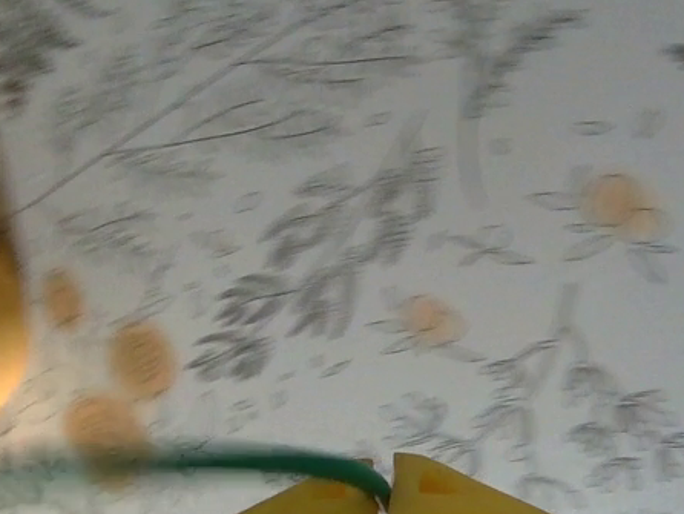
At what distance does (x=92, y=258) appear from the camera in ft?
0.690

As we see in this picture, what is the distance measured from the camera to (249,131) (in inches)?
6.96

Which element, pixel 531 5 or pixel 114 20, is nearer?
pixel 531 5

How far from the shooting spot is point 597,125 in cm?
14.0

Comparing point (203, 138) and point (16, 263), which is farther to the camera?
point (16, 263)

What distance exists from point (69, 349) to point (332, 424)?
0.105 m

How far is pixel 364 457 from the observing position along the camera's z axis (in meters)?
0.184

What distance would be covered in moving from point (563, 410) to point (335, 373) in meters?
0.066

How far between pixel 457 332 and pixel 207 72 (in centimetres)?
10.4

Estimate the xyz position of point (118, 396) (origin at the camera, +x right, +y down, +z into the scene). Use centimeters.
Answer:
(-8.0, 5.0, 21.9)

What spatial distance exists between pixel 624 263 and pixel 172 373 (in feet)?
0.482

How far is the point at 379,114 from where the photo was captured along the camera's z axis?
160 millimetres

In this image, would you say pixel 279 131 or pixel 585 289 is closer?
pixel 585 289

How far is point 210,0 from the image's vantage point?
6.82 inches

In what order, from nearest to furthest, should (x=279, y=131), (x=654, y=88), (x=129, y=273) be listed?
(x=654, y=88)
(x=279, y=131)
(x=129, y=273)

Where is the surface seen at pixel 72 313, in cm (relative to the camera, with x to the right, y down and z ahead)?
(-9.6, 2.0, 21.9)

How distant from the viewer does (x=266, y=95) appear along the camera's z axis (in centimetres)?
17.2

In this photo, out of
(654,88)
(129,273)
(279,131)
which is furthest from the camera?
(129,273)

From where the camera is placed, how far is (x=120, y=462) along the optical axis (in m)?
0.225

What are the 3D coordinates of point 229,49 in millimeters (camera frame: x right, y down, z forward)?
(-32, -59, 174)

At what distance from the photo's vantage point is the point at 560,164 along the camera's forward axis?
5.70 inches

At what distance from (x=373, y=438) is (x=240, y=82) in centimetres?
11.2

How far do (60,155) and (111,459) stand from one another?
0.112 metres
